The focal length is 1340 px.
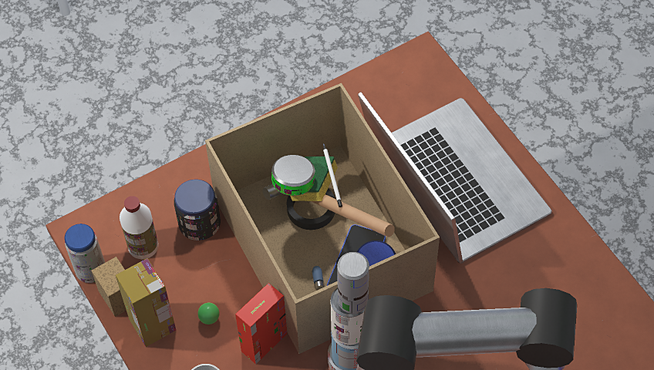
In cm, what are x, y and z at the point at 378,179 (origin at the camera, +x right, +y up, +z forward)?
(10.3, 1.2, 270.2)

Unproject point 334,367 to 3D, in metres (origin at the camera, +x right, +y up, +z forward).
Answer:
(0.014, -0.344, 2.529)

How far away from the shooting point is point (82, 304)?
351.8 centimetres

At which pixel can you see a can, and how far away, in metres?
(352,282), 2.222 metres

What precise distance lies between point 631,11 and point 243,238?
182.6cm

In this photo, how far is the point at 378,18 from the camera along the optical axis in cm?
400.6

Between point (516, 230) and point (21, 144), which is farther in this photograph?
point (21, 144)

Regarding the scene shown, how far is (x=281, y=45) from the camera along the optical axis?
395.8 cm

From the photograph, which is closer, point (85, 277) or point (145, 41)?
point (85, 277)

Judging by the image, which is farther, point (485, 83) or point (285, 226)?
point (485, 83)

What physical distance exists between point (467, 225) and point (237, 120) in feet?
4.031

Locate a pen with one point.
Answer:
(332, 177)

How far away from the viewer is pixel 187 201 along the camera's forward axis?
8.770ft

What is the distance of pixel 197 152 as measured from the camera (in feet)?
9.405

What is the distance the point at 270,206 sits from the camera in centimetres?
279.0

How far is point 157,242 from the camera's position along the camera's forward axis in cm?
273.7

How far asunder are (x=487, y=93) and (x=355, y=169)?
3.692 feet

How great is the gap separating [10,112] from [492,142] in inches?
63.27

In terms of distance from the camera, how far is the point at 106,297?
2.626 m
